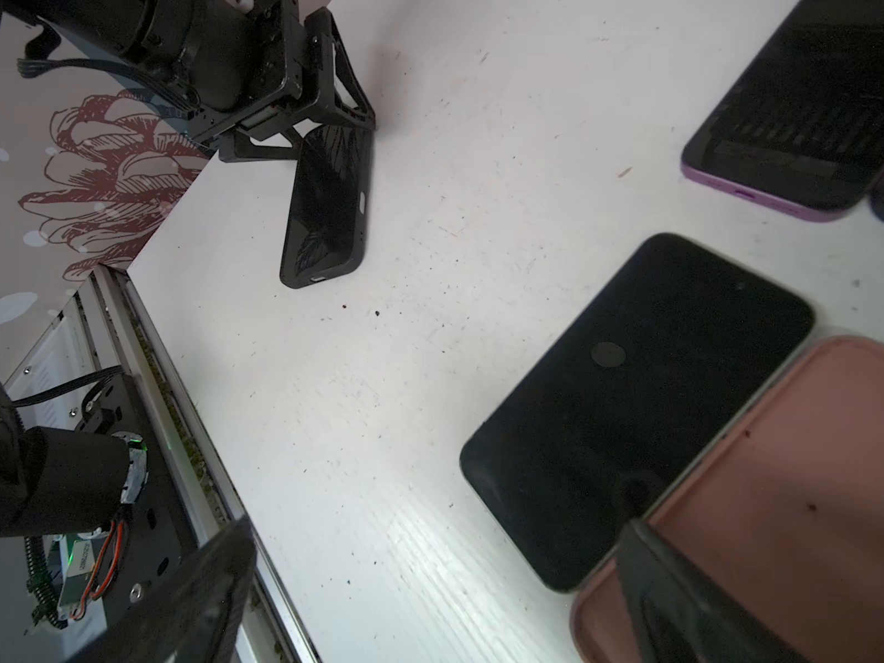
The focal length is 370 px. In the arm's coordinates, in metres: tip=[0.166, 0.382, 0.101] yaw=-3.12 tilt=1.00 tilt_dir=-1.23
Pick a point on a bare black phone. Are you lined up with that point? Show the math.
Bare black phone: pixel (637, 403)
Going straight down, the gripper lands at: (518, 529)
Gap right in the image ≈ 0.057 m
Gap up in the image ≈ 0.045 m
Image right, in the arm's axes = (cos(yaw), sin(yaw)) = (cos(-3.12), sin(-3.12)) = (-1.000, -0.022)
Image up, in the arm's axes = (-sin(yaw), cos(yaw)) = (0.022, -1.000)
Move = gap right × image right + gap up × image up = 0.057 × (-1.000, -0.022) + 0.045 × (0.022, -1.000) = (-0.056, -0.046) m
Goal = tip + move = (0.166, 0.382) + (-0.056, -0.046) = (0.110, 0.336) m
Distance to move = √((-0.056)² + (-0.046)²) = 0.072 m
Lined up (within 0.02 m)? 0.072 ≥ 0.02, so no
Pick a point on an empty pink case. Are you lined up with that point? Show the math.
Empty pink case: pixel (826, 487)
Going straight down, the gripper lands at: (518, 529)
Gap right in the image ≈ 0.109 m
Gap up in the image ≈ 0.012 m
Image right, in the arm's axes = (cos(yaw), sin(yaw)) = (cos(-3.12), sin(-3.12)) = (-1.000, -0.022)
Image up, in the arm's axes = (-sin(yaw), cos(yaw)) = (0.022, -1.000)
Move = gap right × image right + gap up × image up = 0.109 × (-1.000, -0.022) + 0.012 × (0.022, -1.000) = (-0.109, -0.014) m
Goal = tip + move = (0.166, 0.382) + (-0.109, -0.014) = (0.057, 0.368) m
Distance to move = √((-0.109)² + (-0.014)²) = 0.110 m
Lined up (within 0.02 m)? 0.110 ≥ 0.02, so no
